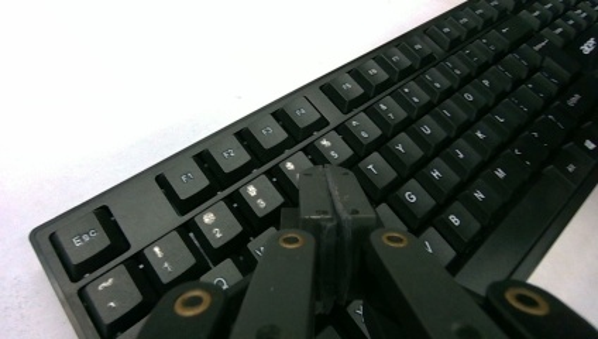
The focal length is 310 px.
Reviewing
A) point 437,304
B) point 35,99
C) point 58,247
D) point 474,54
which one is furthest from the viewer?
point 474,54

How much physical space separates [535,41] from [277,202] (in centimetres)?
20.1

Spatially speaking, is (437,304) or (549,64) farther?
(549,64)

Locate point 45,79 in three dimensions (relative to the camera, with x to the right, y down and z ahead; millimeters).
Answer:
(-126, -45, 152)

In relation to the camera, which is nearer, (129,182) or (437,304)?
(437,304)

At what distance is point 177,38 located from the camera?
0.583 ft

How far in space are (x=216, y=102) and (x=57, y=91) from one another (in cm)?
7.7

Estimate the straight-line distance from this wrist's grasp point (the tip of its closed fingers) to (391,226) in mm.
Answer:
32

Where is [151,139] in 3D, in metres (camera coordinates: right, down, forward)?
(-0.070, -0.015, 0.146)

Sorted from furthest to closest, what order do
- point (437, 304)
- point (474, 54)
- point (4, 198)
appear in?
point (474, 54) → point (4, 198) → point (437, 304)

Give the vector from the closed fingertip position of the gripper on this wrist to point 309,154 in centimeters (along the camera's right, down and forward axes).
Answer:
(-0.5, -1.4, 2.0)

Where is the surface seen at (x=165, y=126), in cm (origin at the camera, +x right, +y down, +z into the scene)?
(-6.5, -2.1, 15.0)

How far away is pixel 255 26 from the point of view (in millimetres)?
193

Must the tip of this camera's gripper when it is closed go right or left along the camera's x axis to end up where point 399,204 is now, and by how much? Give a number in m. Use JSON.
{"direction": "right", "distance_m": 0.032}

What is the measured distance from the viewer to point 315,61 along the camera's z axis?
0.613 ft

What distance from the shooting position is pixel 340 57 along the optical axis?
192 millimetres

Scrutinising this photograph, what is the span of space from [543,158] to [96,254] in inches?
7.82

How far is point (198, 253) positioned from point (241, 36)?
13.7 centimetres

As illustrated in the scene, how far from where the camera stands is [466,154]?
0.471 feet

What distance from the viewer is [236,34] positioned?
187 millimetres

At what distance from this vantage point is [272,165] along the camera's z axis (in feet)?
0.41

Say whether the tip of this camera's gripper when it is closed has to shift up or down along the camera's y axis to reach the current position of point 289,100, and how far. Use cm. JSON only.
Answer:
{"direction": "up", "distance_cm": 3.9}

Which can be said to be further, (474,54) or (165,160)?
(474,54)

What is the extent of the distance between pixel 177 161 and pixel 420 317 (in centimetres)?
10.0

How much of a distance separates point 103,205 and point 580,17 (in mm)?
313

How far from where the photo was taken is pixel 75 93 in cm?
15.1

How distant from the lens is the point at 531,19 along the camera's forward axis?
20.4 cm
